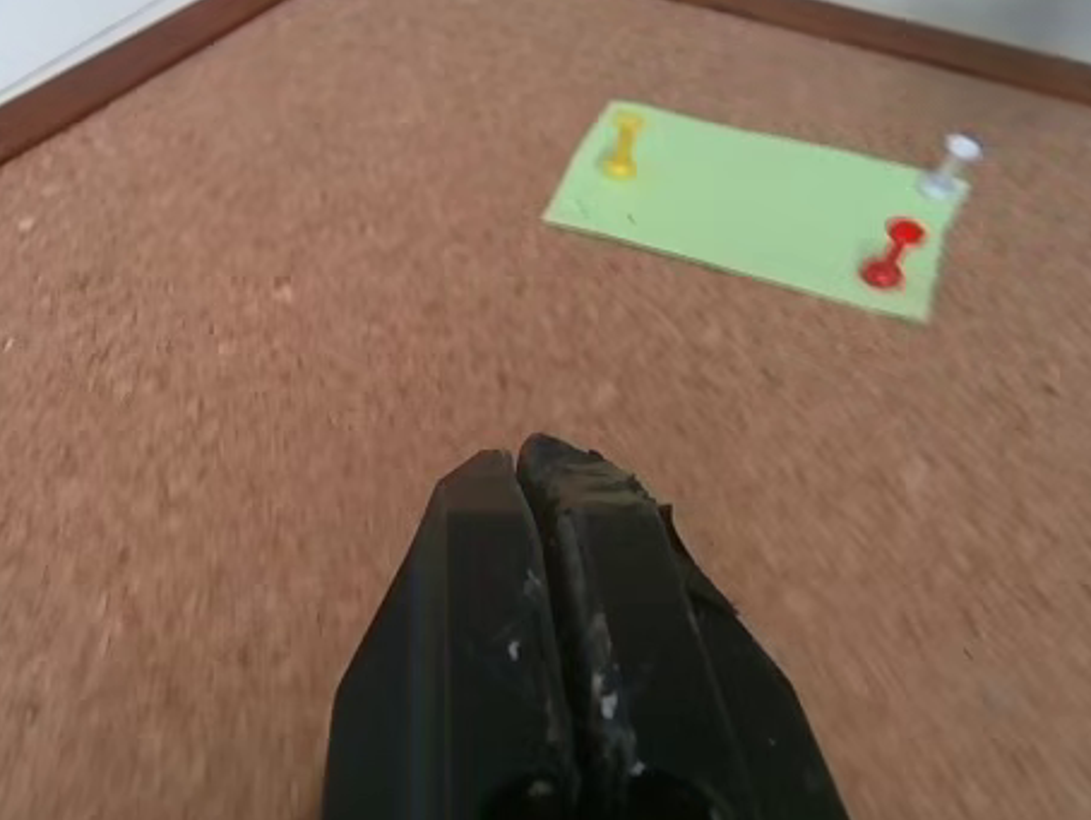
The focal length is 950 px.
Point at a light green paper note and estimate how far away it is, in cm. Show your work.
Location: (789, 212)
Edges: (575, 154), (940, 252)
Apparent size = sqrt((940 - 575)**2 + (252 - 154)**2) = 378 px
Actual size ~ 7.7 cm
Distance = focal length * actual size / apparent size = 950 * 7.7 / 378 = 19.4 cm
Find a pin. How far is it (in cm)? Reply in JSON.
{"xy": [938, 186], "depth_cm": 19.7}
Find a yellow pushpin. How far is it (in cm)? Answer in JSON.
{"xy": [618, 164], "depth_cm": 20.5}
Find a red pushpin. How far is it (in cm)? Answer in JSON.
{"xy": [907, 234], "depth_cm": 18.5}
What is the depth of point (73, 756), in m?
0.11
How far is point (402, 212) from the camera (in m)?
0.19
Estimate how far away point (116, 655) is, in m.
0.12
